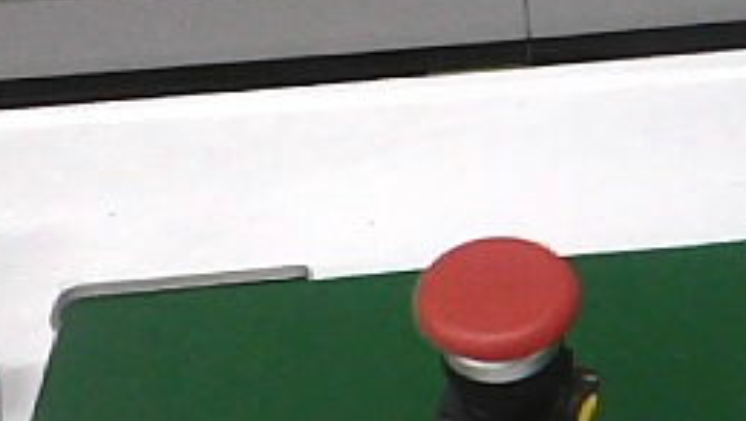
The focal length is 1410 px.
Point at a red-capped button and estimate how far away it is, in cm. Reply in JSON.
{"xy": [496, 298], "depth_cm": 33.4}
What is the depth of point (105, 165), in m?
0.589
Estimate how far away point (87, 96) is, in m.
0.627
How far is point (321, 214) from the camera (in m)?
0.561
